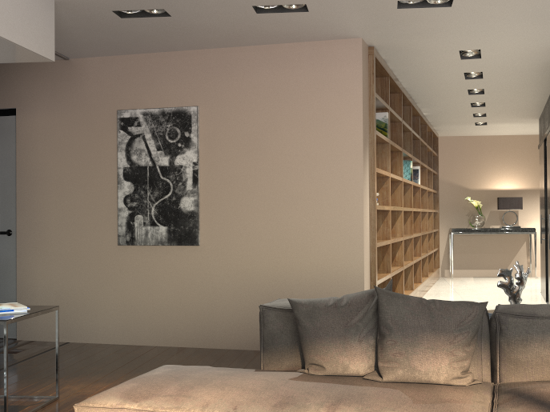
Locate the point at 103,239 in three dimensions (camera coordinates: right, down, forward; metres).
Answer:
(-1.48, 0.29, 6.23)

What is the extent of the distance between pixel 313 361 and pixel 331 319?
0.19m

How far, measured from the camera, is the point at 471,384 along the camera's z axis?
282 cm

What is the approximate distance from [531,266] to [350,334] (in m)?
10.1

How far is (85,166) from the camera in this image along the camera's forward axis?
6.29 m

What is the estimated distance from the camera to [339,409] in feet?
8.21

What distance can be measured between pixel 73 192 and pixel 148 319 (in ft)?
4.31

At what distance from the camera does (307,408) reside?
2520 mm

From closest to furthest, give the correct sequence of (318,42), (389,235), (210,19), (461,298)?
1. (210,19)
2. (318,42)
3. (389,235)
4. (461,298)

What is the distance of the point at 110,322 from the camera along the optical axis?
619cm

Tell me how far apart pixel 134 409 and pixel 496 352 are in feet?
4.97

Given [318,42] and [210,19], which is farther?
[318,42]

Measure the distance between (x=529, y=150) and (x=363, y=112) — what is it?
7606mm

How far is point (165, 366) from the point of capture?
333 centimetres

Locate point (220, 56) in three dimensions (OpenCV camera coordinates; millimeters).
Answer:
(-448, -1246, 5904)

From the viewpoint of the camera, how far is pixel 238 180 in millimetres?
5840

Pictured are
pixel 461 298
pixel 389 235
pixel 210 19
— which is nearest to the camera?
pixel 210 19

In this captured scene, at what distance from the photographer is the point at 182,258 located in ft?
19.6

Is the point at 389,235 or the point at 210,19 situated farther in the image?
the point at 389,235

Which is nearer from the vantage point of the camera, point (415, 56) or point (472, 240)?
point (415, 56)

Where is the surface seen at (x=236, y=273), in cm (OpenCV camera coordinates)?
(-31, 55, 584)

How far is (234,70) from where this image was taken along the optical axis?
5.86 metres

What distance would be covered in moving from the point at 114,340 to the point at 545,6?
4355 millimetres
